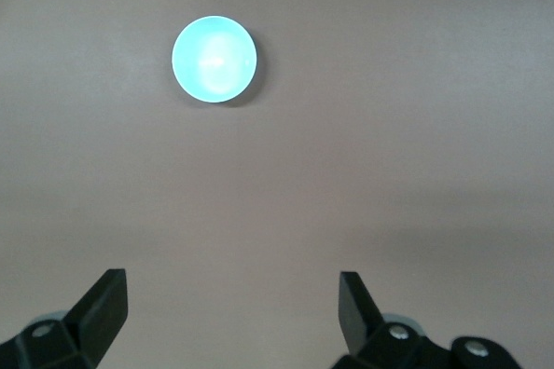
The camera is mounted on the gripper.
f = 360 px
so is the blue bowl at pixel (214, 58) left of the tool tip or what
Yes.

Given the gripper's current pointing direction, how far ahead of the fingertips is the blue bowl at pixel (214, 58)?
Approximately 0.403 m.

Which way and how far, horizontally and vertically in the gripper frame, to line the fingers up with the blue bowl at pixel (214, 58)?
Left: 0.056 m, up: 0.150 m.

